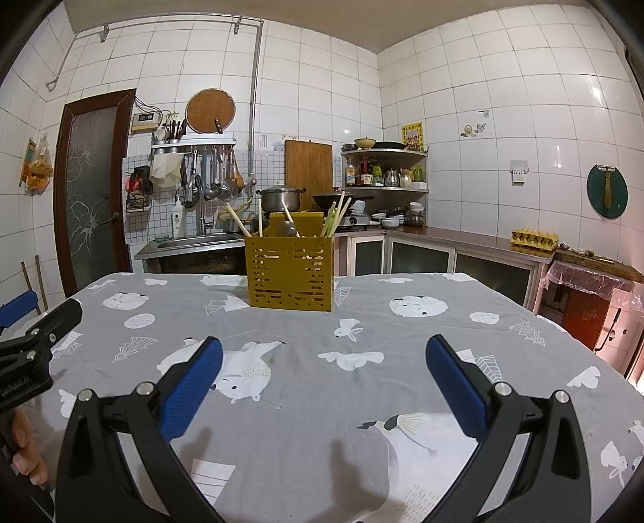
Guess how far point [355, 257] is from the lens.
Point [355, 257] sits about 159.4cm away.
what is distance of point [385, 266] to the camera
Close to 171.4cm.
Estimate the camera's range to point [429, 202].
About 195.0cm from the camera.
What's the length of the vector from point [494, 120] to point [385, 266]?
Just about 142.2cm.
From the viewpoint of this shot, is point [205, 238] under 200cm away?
Yes.
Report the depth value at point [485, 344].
Somewhere near 28.3cm.
